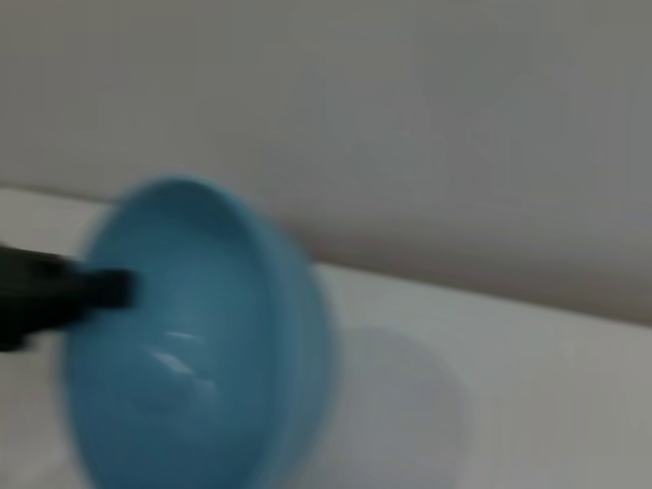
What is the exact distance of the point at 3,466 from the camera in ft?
1.338

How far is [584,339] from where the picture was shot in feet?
1.248

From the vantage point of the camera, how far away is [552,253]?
0.398m

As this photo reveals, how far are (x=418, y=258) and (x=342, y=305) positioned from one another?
0.220 ft

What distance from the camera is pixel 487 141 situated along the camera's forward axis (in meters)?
0.358

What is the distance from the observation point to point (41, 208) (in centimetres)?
66.0

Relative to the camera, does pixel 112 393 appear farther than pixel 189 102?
No

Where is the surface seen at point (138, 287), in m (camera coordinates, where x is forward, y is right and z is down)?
(0.322, -0.101, 0.022)

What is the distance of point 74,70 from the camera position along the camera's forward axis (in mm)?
506

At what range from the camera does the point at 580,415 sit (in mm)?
344

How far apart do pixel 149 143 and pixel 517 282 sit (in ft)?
1.048

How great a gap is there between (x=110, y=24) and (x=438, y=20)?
0.840ft

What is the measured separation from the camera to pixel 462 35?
0.319 meters

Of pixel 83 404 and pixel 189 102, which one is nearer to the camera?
pixel 83 404

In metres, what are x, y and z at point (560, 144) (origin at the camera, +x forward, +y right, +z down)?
(0.337, 0.124, -0.055)

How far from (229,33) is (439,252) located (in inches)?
8.13

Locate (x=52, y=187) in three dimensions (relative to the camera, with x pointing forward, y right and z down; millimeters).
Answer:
(654, -294, -61)

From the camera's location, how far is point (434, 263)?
0.457 meters

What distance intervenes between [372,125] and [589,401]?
0.206 m

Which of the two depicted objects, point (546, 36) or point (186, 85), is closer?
point (546, 36)

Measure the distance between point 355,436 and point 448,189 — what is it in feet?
0.540
